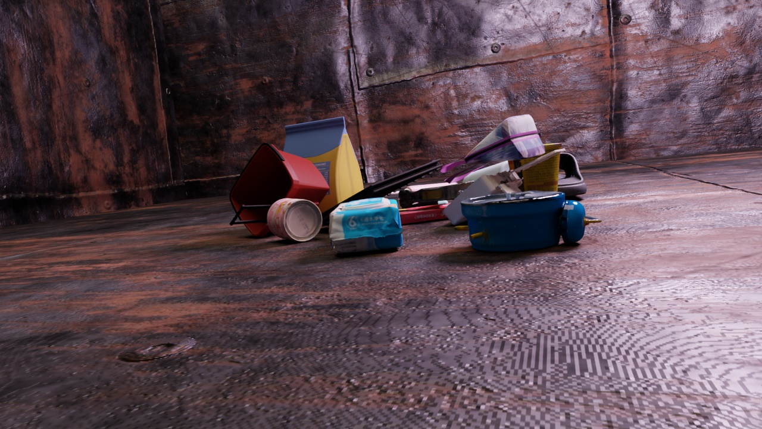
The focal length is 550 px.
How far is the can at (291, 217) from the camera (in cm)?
87.4
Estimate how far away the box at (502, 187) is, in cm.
86.2
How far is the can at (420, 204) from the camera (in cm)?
113.4
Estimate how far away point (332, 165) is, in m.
1.064
